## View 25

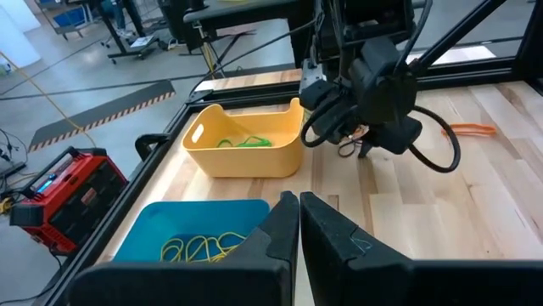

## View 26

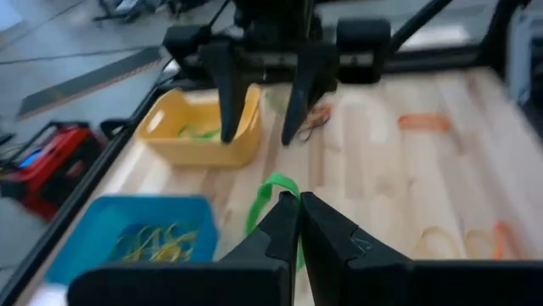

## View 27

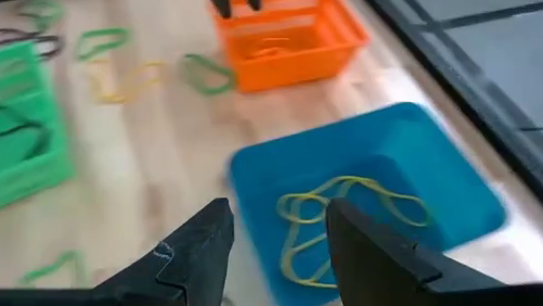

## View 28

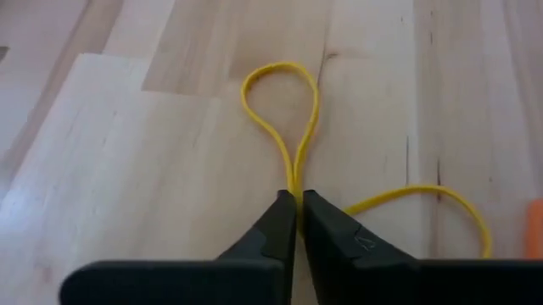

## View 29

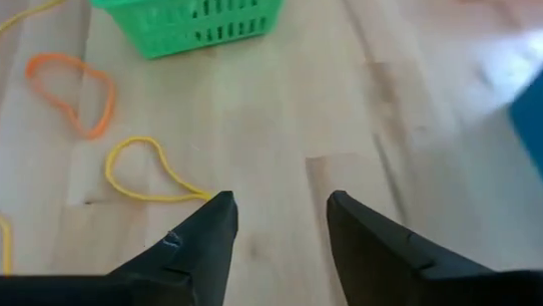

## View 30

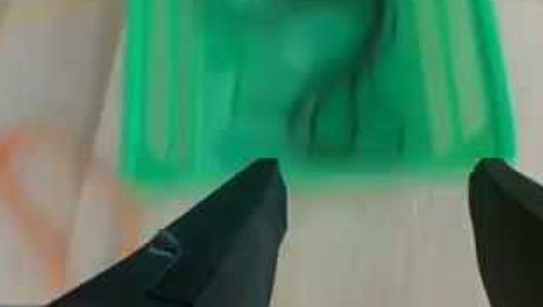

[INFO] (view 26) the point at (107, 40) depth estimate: 3.5 metres
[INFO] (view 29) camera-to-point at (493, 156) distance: 0.2 metres
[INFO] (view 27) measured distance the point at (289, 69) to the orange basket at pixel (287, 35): 0.1 metres
